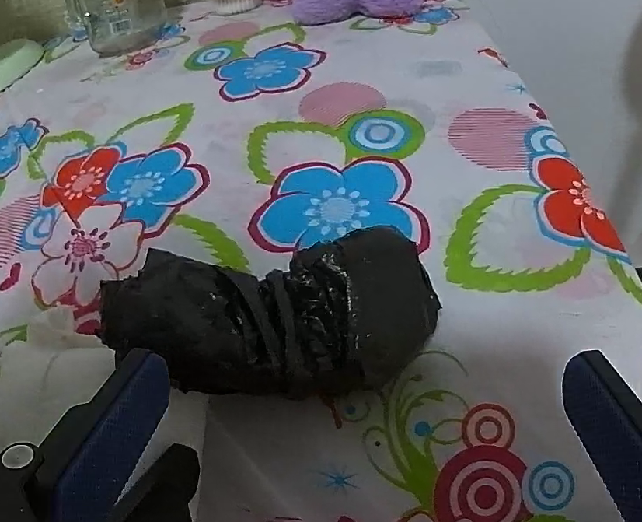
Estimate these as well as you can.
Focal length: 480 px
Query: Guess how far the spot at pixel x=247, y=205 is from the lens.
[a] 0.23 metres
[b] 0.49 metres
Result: [a] 0.23 metres
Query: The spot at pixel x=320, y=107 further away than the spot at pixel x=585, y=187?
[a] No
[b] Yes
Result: [b] Yes
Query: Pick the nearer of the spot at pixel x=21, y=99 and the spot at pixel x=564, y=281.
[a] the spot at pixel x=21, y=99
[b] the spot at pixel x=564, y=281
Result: [b] the spot at pixel x=564, y=281
